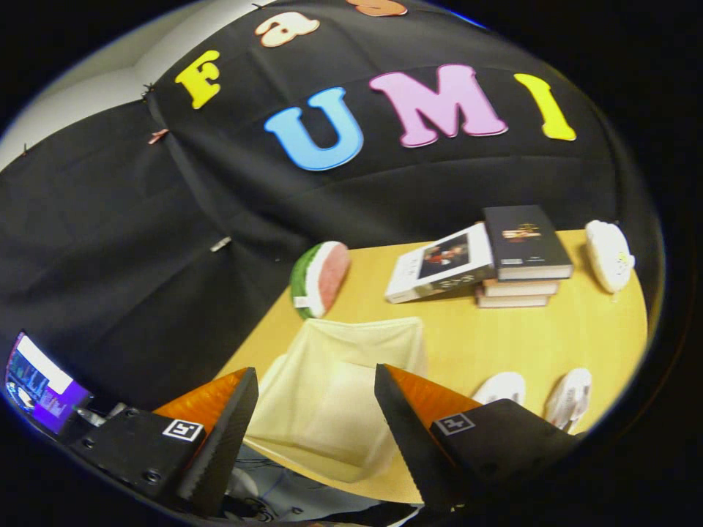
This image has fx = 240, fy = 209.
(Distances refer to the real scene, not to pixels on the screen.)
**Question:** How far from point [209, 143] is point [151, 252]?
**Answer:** 59.7 centimeters

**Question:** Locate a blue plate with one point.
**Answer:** not visible

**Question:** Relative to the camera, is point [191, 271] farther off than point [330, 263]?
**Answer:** yep

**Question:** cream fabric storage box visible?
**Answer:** yep

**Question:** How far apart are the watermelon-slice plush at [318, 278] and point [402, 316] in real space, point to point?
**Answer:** 24.5 centimeters

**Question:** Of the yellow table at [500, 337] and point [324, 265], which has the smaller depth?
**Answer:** the yellow table at [500, 337]

